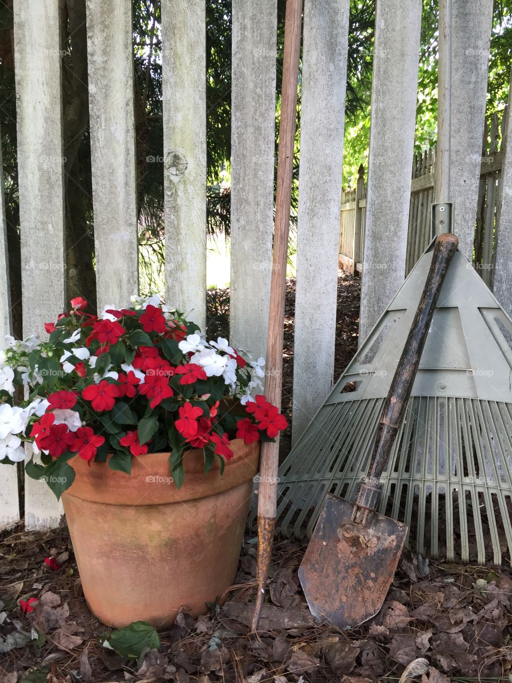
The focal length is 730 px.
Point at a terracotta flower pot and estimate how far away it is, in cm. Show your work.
Location: (158, 533)
Opposite edges: (81, 578), (257, 468)
Size in the image = √((257 − 81)² + (578 − 468)²) = 208 px
Actual size ≈ 32.8 cm
Depth = focal length × actual size / size in the image = 730 × 32.8 / 208 = 115.1 cm
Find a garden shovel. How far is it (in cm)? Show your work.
Location: (356, 526)
Opposite edges: (332, 621), (446, 233)
Size in the image = √((446 − 332)² + (621 − 233)²) = 404 px
Actual size ≈ 65.7 cm
Depth = focal length × actual size / size in the image = 730 × 65.7 / 404 = 118.7 cm
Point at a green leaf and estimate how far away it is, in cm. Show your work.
Location: (134, 639)
Opposite edges: (109, 644), (158, 634)
Size in the image = √((158 − 109)² + (644 − 634)²) = 50 px
Actual size ≈ 7.7 cm
Depth = focal length × actual size / size in the image = 730 × 7.7 / 50 = 112.4 cm
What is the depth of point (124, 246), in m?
1.41
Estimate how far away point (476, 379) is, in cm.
130.0
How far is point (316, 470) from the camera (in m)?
1.37
